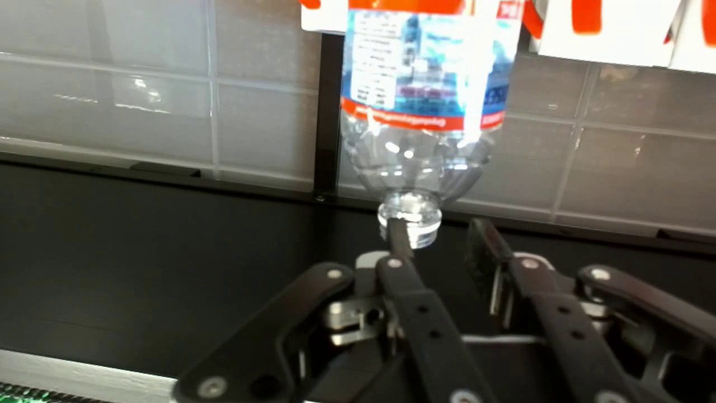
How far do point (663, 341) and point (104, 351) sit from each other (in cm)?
24.5

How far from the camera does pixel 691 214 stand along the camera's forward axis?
0.46 meters

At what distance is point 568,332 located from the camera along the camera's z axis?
8.9cm

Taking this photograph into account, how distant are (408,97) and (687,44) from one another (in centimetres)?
27.4

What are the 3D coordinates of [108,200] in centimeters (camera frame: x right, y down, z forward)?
(-24.8, -0.3, 40.3)

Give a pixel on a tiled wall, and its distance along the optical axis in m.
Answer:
(262,111), 0.467 m

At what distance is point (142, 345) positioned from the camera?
0.23 metres

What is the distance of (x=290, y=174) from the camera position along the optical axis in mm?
490

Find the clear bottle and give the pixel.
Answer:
(419,151)

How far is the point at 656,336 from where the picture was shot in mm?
101

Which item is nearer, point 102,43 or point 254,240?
point 254,240

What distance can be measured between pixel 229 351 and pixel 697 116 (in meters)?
0.52

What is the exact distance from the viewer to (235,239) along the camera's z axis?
35.4cm

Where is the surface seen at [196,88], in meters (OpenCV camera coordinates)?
(-0.187, -0.130, 0.466)

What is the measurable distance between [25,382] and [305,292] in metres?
0.20

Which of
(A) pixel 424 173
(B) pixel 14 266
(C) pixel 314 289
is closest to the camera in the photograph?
(C) pixel 314 289

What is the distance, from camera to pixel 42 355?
0.21 metres

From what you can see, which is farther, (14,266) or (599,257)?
(599,257)

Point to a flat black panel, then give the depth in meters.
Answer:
[156, 268], 0.300 meters

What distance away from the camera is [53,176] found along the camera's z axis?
44.8 cm
